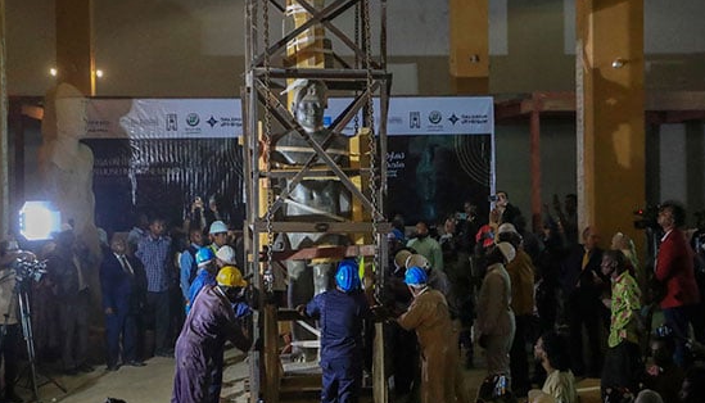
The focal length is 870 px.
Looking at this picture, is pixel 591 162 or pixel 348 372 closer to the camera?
pixel 348 372

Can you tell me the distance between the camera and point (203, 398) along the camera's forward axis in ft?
25.8

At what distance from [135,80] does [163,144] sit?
5515 mm

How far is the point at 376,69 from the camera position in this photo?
908 centimetres

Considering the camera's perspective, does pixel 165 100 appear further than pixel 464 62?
No

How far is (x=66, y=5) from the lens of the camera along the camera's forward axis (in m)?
18.0

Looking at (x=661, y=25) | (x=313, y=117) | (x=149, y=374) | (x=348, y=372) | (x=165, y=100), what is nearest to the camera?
(x=348, y=372)

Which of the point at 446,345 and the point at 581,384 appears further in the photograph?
the point at 581,384

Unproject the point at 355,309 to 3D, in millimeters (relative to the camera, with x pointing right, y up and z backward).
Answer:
(23, -952, -7607)

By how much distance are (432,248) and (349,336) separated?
4.30m

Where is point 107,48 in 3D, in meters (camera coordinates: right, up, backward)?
(-5.50, 3.44, -19.60)

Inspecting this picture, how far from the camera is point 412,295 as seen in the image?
8.89 metres

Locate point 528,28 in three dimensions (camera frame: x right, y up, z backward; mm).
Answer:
(4126, 4049, -20518)

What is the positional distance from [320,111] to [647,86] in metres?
13.5

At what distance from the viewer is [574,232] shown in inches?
605

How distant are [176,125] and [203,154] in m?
0.67

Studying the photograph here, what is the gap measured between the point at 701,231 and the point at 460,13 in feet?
25.8

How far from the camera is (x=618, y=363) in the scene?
7.77 meters

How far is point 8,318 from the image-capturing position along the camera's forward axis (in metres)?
9.70

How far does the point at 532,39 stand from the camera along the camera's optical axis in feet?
67.1

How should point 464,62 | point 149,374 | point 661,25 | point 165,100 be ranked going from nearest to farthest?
point 149,374, point 165,100, point 464,62, point 661,25

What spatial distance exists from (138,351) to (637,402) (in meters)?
8.35

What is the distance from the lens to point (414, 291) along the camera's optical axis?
26.3 feet
